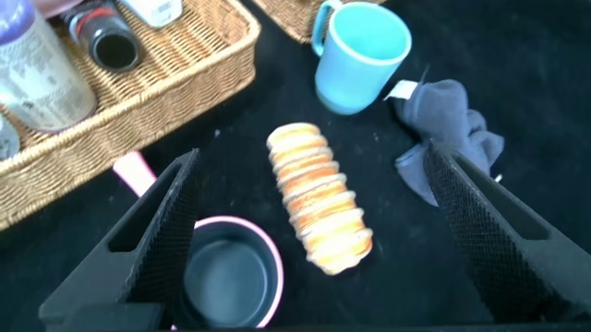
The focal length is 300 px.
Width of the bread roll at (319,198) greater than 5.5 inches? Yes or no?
No
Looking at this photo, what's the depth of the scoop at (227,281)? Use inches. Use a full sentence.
From the viewpoint of this photo, the scoop at (227,281) is 9.9 inches away.
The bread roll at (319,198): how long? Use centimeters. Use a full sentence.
The span of the bread roll at (319,198) along its longest direction is 14.2 centimeters.
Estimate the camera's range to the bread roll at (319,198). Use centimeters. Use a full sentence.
The estimated depth of the bread roll at (319,198) from the camera is 26.2 centimeters.
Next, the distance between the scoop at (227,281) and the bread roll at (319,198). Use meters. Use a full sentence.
distance from the scoop at (227,281) to the bread roll at (319,198) is roughly 0.105 meters
